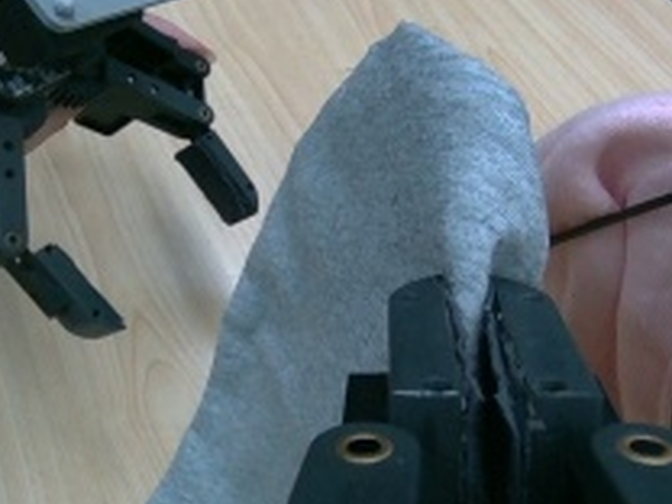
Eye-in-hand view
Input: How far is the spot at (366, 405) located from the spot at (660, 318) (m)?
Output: Best guess: 0.151 metres.
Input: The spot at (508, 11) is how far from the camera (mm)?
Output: Somewhere near 533 millimetres.
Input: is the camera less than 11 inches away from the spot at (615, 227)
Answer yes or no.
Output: Yes.
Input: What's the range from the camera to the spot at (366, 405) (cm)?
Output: Estimated at 8.6 centimetres.
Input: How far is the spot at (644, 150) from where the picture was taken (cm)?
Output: That's 19.3 centimetres.
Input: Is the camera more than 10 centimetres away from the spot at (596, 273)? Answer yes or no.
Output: Yes.
